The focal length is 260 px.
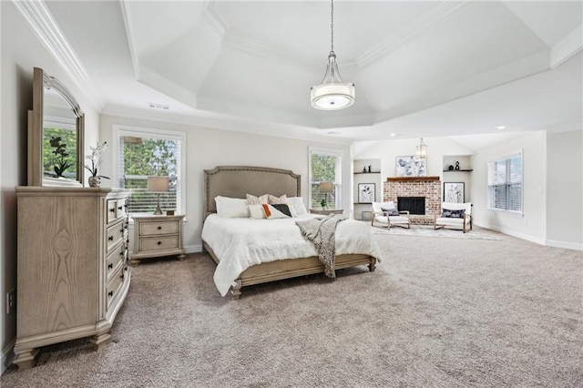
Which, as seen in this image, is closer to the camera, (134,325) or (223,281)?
(134,325)

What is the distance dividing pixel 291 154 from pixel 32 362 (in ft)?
15.8

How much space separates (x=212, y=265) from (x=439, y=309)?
288 centimetres

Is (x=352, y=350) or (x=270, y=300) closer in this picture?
(x=352, y=350)

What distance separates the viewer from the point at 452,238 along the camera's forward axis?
249 inches

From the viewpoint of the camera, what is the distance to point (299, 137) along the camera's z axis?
19.1 feet

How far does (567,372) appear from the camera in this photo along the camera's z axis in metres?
1.59

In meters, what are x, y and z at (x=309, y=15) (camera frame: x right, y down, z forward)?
(0.21, -2.09, 3.06)

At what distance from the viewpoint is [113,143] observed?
405cm

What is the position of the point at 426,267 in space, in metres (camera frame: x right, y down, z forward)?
(1.99, 1.08, 3.86)

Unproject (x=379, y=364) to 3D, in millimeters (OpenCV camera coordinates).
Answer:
(554, 1076, 1651)

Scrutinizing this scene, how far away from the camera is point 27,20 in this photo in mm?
1865

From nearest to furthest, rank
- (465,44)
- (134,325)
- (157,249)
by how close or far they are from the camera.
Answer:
(134,325) < (465,44) < (157,249)

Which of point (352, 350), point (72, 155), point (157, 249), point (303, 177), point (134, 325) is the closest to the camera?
point (352, 350)

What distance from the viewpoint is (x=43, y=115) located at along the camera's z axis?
195cm

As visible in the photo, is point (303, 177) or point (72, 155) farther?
point (303, 177)

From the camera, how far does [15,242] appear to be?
5.69ft

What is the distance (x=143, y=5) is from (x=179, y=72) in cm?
133

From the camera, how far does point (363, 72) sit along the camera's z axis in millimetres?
4188

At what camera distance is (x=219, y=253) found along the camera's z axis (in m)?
3.06

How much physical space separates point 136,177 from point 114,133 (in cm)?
73

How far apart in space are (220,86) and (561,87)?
470 centimetres

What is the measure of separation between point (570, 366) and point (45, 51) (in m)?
4.45
